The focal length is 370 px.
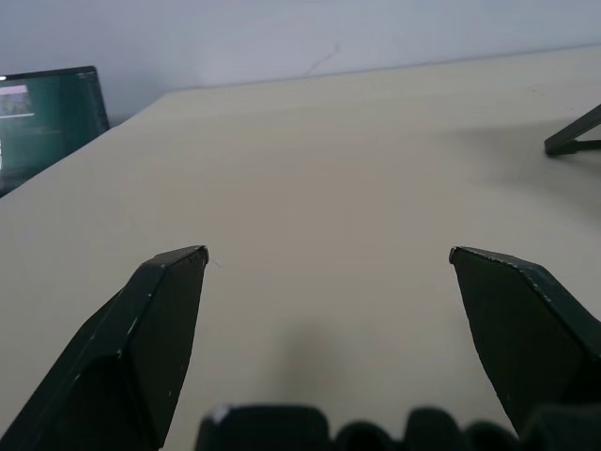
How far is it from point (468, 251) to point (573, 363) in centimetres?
3.8

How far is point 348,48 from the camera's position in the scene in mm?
626

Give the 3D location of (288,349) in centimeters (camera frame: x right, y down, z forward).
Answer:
(-0.4, 4.1, 12.3)

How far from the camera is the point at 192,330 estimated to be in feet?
0.292

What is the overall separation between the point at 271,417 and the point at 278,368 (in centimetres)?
6.6

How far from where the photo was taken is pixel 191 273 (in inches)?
3.54

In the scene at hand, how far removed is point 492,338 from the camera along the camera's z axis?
82mm

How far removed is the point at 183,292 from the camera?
83 millimetres

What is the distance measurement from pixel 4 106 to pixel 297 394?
0.604 metres

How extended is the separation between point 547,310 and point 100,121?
0.633m

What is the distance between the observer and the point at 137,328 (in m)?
0.063

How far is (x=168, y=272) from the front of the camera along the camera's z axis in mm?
76

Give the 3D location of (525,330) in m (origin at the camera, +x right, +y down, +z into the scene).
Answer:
(0.044, 0.020, 0.071)

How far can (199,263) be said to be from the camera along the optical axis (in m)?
0.098

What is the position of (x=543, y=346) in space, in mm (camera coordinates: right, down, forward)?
(45, 22, 67)

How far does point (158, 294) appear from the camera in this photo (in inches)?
2.76
